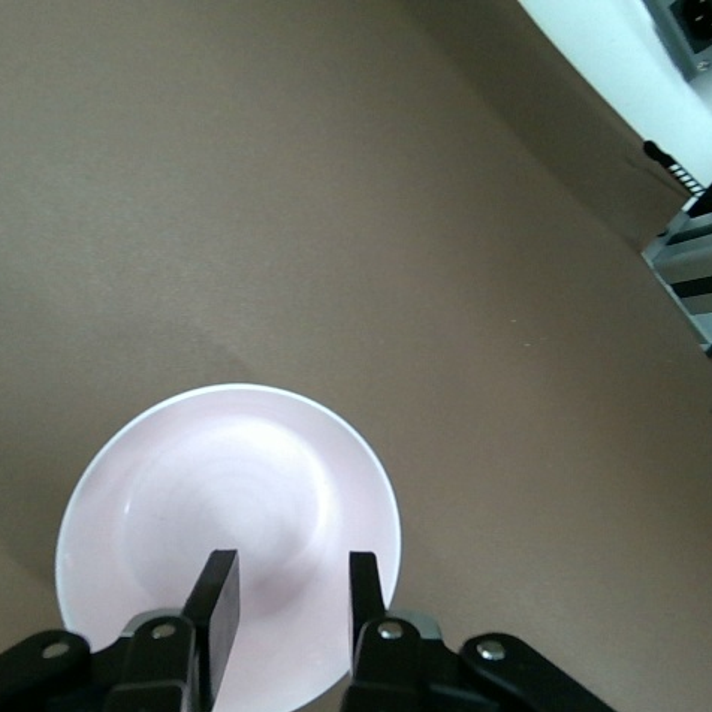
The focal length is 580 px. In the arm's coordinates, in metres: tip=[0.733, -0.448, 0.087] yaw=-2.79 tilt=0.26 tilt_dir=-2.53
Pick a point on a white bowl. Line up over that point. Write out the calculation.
White bowl: pixel (253, 470)
Where the gripper would land: (265, 528)
Error right in the image ≈ -0.004 m
Error up in the image ≈ 0.022 m
Image right, in the arm's axes = (cos(yaw), sin(yaw)) = (cos(-2.79), sin(-2.79)) = (-0.939, -0.344)
Image up, in the arm's axes = (-sin(yaw), cos(yaw)) = (0.344, -0.939)
Move = error right · image right + error up · image up = -0.004 · (-0.939, -0.344) + 0.022 · (0.344, -0.939) = (0.011, -0.019) m
Target = tip + move = (0.733, -0.448) + (0.011, -0.019) = (0.744, -0.467) m
Length of the move = √(0.011² + (-0.019)²) = 0.022 m
Lined up before moving (within 0.02 m)? 0.022 ≥ 0.02, so no
